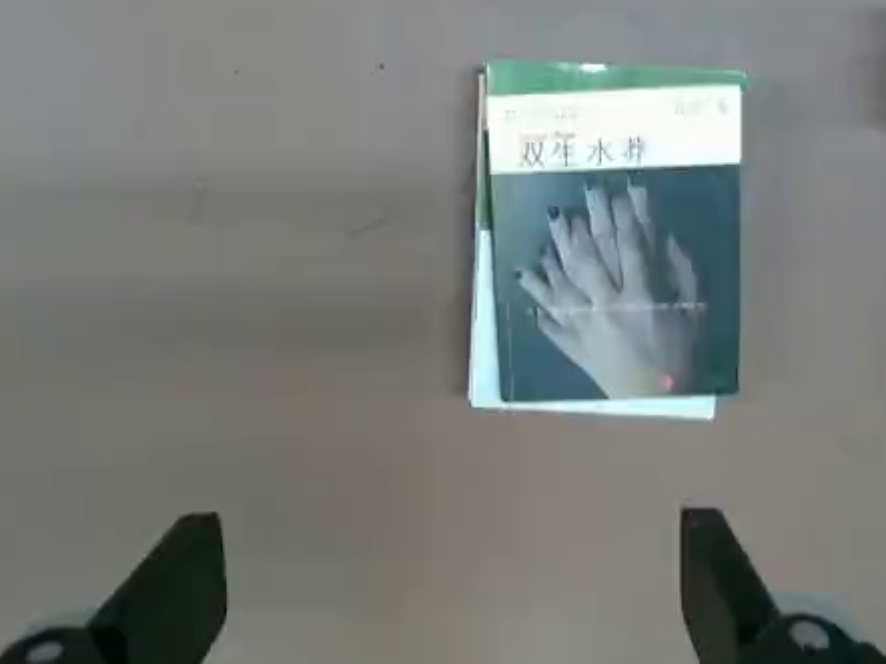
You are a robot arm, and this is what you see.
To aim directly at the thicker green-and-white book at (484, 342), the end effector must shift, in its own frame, down.
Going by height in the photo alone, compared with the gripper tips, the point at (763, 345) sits higher.
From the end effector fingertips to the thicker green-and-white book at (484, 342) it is 0.388 m.
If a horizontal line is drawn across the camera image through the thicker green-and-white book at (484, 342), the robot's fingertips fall below it.
